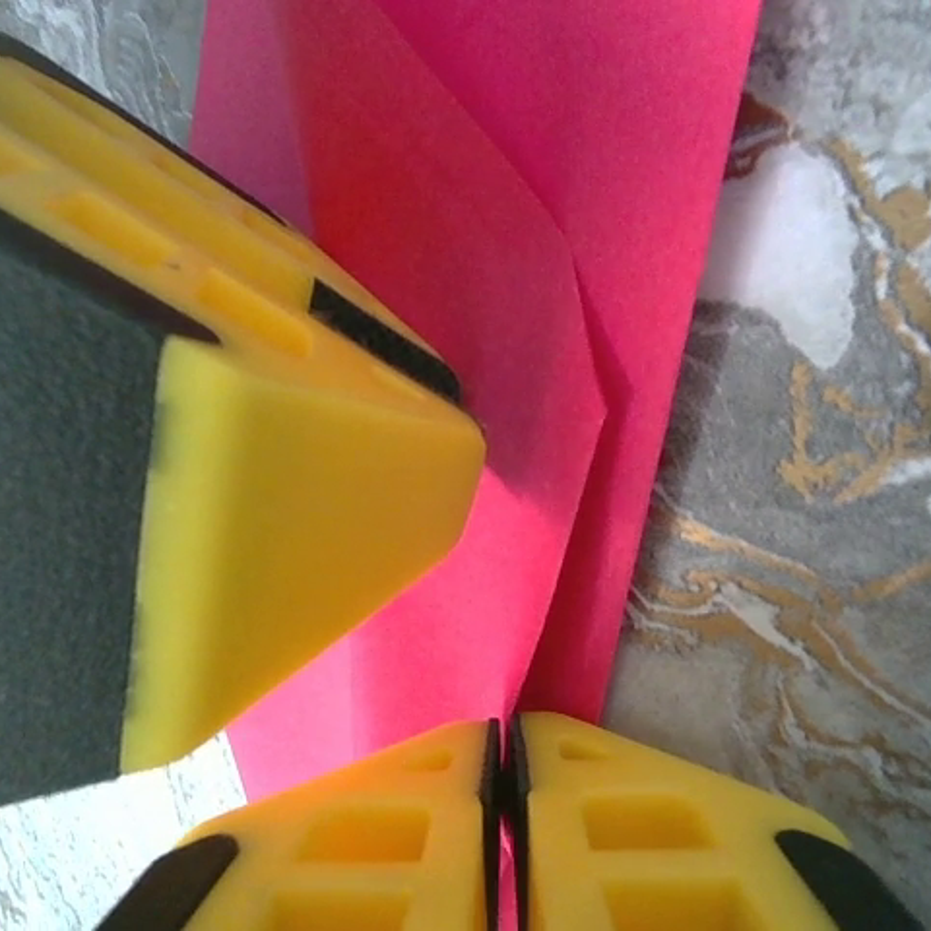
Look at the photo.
Q1. Compute the depth of the paper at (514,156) in camera coordinates. Measure in centimeters. Number only.
A1. 8.8

Q2. sideways move needed to align with the paper (centimeters)? Number only. Use signs: + is right.
A2. +0.1

Q3. Along the gripper frame's vertical axis, how far is the paper from where the gripper points (centimeters)? Number only. Count up as positive.
A3. +6.7

